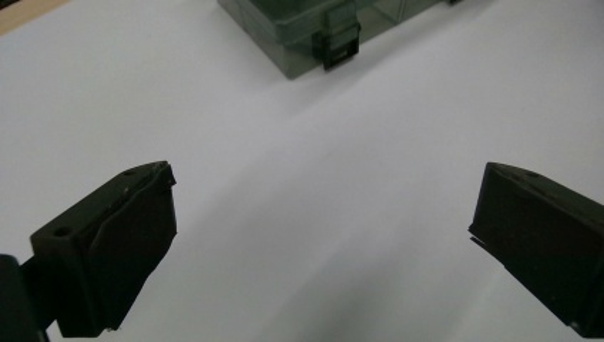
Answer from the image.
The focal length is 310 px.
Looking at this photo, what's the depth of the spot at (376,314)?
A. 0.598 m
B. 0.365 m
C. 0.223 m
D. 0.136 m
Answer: D. 0.136 m
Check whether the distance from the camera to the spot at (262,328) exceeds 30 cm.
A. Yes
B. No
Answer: B. No
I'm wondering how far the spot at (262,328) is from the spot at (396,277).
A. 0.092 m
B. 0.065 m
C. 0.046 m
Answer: B. 0.065 m
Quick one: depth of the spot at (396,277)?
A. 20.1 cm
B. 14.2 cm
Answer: B. 14.2 cm
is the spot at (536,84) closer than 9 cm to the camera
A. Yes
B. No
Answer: B. No
